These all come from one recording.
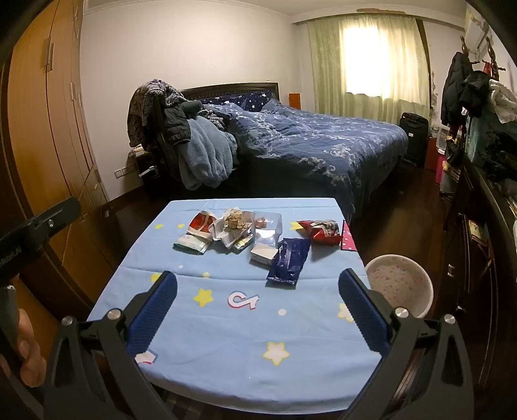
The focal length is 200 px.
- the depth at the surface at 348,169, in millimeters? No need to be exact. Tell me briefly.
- The depth is 736 mm.
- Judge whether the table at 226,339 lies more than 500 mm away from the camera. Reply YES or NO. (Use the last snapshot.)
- NO
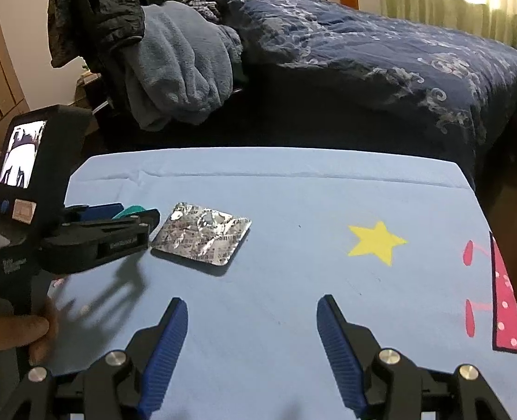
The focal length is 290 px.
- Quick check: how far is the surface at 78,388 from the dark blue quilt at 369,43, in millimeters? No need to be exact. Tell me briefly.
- roughly 767 mm
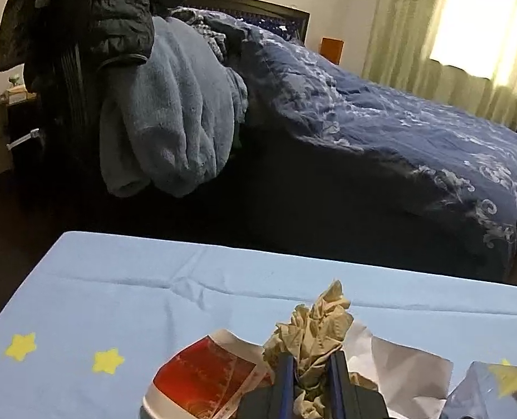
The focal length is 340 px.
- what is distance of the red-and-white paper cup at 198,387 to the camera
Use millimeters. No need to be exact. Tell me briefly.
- I'd say 166 mm.
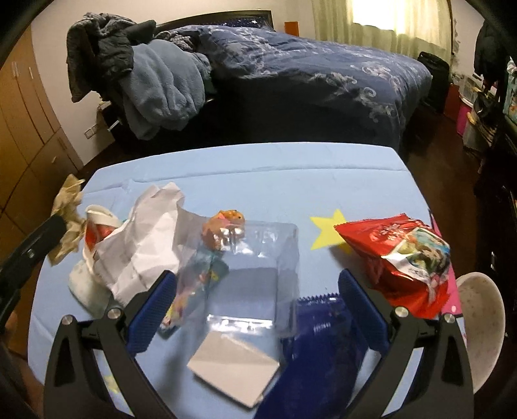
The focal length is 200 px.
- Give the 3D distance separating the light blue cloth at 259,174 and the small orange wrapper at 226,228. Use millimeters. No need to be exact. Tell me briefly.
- Looks like 93 mm.
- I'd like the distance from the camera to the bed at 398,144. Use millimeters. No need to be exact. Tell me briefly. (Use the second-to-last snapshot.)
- About 631 mm.
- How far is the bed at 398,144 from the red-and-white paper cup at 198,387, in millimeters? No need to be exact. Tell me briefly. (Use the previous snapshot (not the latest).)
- Around 603 mm.
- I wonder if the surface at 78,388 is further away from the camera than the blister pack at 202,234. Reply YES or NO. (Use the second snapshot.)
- NO
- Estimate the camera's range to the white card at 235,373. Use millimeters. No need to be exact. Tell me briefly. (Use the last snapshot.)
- It's 90 mm away.
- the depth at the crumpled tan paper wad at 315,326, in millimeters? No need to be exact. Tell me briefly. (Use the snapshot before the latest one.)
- Roughly 127 mm.
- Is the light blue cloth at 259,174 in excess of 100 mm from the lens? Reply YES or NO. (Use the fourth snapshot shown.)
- YES
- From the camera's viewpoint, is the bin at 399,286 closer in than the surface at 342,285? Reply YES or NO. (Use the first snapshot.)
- NO
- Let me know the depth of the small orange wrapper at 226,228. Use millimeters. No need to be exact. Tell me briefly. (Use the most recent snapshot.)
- Close to 164 mm.
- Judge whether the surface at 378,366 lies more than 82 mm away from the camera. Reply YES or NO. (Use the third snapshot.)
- YES
